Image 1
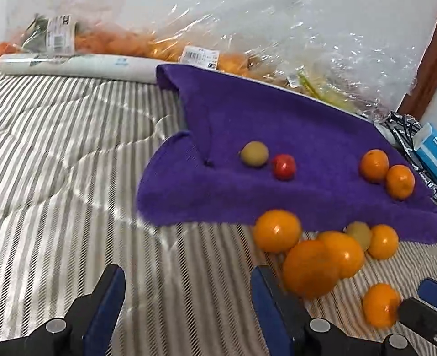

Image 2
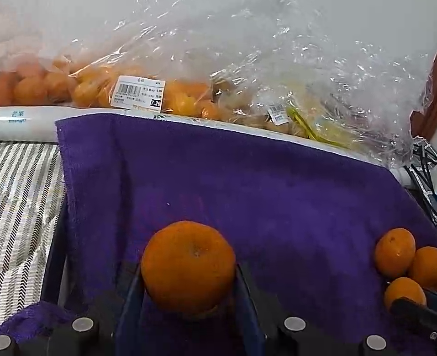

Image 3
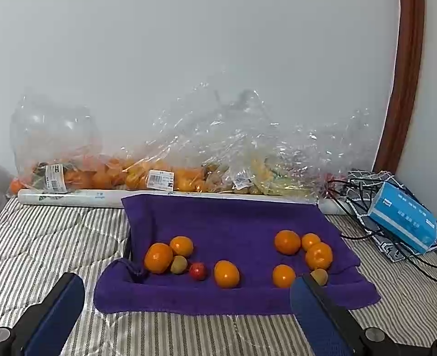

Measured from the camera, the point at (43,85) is 0.49 metres away.
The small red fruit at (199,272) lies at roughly 0.35 metres from the camera.
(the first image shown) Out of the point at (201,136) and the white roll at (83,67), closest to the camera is the point at (201,136).
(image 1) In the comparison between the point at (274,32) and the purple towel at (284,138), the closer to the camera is the purple towel at (284,138).
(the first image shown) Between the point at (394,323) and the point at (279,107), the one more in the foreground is the point at (394,323).
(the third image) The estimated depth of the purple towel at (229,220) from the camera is 0.49 metres.
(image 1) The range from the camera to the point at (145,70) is 0.33 metres.
